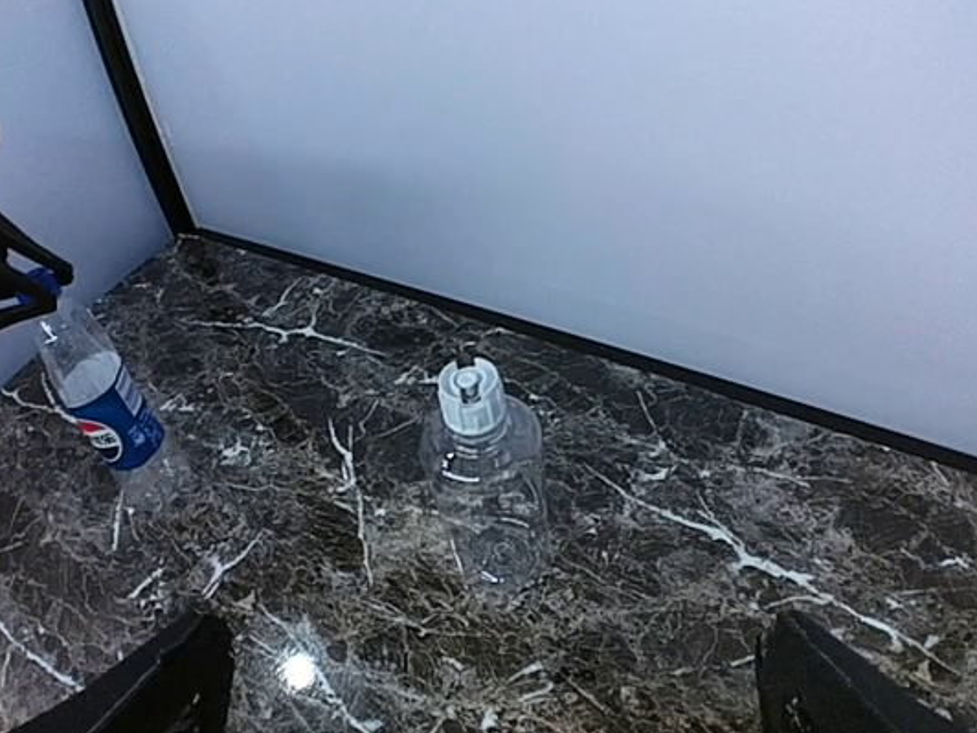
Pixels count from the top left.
**Question:** Putting the bottle at (482, 454) into the spot the blue cap at (41, 274) currently occupies means moving it which way in the image, right or left?
**Answer:** Left

**Question:** Camera's view: is leftward or rightward the way to push the blue cap at (41, 274) so it ends up touching the white cap at (472, 408)?
**Answer:** Rightward

